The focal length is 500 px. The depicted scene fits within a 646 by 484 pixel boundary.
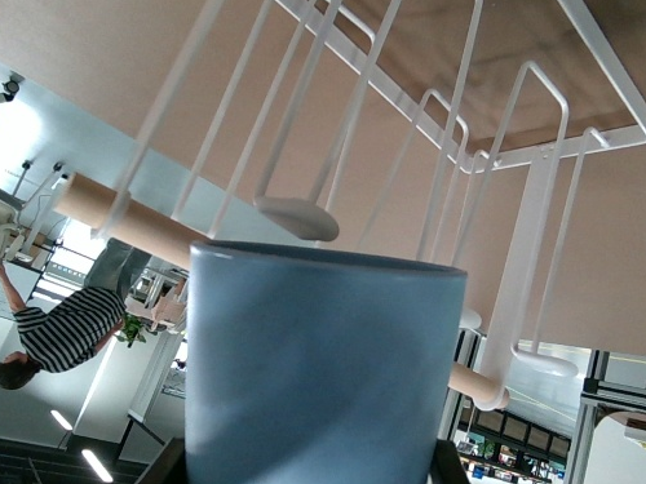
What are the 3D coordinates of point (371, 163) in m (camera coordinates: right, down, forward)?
(0.043, -0.070, 0.450)

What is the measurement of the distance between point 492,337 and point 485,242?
0.26 meters

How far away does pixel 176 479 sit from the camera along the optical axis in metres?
0.13

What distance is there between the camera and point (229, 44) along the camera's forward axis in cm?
35.5

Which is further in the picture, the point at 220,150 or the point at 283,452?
the point at 220,150

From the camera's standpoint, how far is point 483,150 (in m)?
0.37

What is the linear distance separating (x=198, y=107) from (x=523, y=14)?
30.3 cm

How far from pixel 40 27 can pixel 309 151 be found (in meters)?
0.24

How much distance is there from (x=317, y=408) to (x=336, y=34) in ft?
0.85

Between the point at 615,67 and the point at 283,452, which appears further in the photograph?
the point at 615,67

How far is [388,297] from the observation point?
0.10m

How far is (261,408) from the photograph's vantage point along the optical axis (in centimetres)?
10.5

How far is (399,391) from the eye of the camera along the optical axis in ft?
0.35

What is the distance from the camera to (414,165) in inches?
16.90

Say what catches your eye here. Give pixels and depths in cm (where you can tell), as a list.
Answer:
- light-blue cup (314, 391): 10.3 cm
- white wire rack (532, 146)

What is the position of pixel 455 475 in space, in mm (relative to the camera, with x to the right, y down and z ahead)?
(34, 61, 125)

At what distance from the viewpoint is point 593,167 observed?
34.1 centimetres

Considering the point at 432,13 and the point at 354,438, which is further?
the point at 432,13
